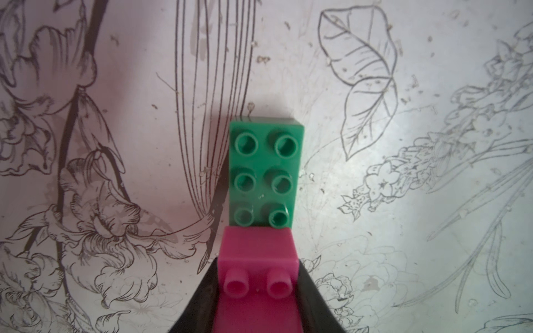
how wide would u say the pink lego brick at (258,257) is 0.032 metres.
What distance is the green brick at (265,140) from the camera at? 0.078 metres.
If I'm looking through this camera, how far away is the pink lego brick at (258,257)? 0.073 metres.
